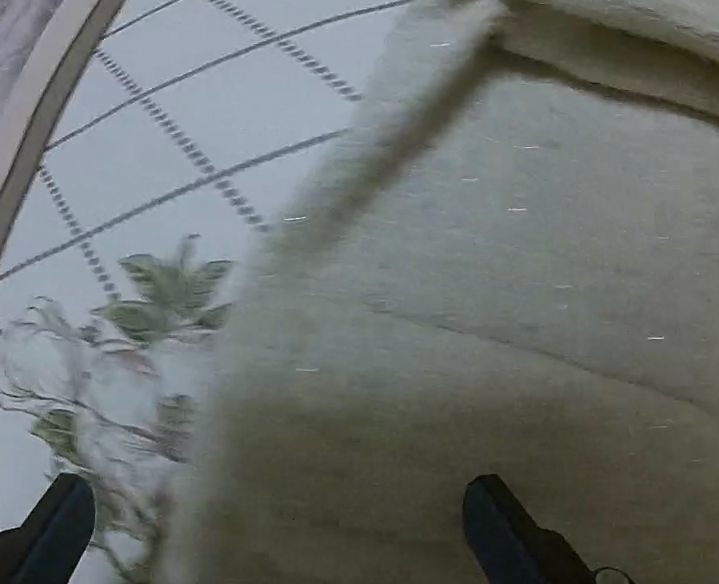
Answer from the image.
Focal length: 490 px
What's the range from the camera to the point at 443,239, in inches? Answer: Close to 6.1 in.
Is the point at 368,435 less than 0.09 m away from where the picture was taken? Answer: No.
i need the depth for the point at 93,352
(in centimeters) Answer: The point at 93,352 sits about 17.0 cm away.
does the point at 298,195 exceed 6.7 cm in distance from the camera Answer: Yes.
